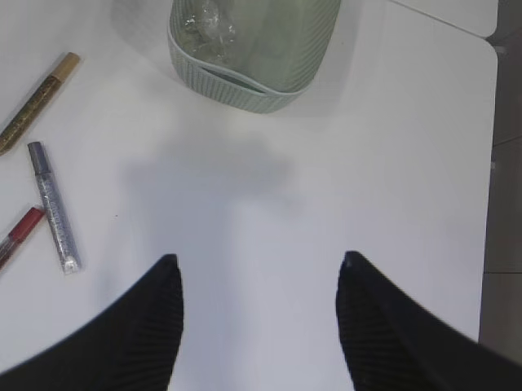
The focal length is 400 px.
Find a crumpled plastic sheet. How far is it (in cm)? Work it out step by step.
Pixel: (205, 24)
Opposite edges: (183, 32), (235, 32)
Apparent size = 235 - 183 = 52 px
True size ≈ 5.5 cm
Depth = focal length · true size / apparent size = 400 · 5.5 / 52 = 42.3 cm
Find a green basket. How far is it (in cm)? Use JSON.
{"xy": [254, 49], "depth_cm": 46.7}
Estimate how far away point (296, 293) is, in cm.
43.0
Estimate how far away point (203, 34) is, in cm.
43.2
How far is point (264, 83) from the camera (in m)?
0.467
